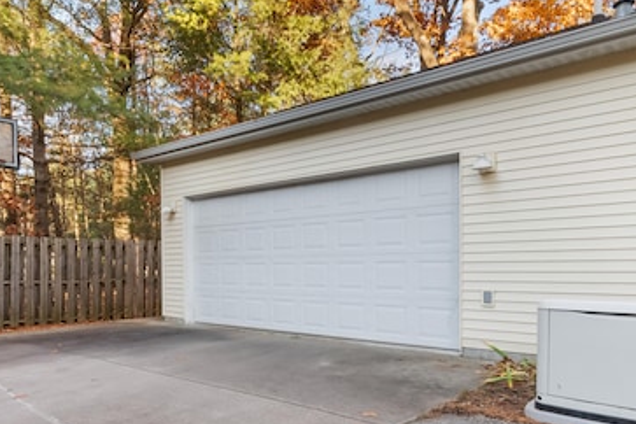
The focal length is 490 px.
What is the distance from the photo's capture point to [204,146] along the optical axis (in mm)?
7755

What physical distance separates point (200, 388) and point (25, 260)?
214 inches

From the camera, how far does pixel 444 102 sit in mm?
5735

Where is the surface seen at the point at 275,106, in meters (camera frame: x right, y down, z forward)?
(-0.98, -2.32, 11.52)

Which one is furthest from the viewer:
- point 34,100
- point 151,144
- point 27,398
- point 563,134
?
point 151,144

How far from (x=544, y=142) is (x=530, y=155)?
161 mm

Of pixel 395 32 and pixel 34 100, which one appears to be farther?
pixel 395 32

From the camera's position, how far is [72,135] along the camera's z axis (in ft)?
38.4

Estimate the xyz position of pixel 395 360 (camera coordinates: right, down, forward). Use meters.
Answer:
(0.80, 1.57, 5.10)

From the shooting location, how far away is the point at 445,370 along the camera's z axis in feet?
15.2

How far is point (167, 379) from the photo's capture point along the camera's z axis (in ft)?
13.7

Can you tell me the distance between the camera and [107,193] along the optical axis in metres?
13.1

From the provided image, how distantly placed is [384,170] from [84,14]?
8.85 meters

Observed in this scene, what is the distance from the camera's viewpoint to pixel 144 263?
936 centimetres

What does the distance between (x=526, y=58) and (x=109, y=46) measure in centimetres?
945

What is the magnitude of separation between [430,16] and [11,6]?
913 cm

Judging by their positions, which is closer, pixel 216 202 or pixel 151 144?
pixel 216 202

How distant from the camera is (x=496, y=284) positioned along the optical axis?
514cm

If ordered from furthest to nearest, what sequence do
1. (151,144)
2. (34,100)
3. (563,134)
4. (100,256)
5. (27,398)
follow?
(151,144)
(100,256)
(34,100)
(563,134)
(27,398)

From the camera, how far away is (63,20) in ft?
35.8

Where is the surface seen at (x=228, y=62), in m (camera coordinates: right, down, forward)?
(-1.98, -3.20, 11.19)

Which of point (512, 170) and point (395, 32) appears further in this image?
point (395, 32)

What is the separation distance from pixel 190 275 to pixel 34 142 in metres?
5.29
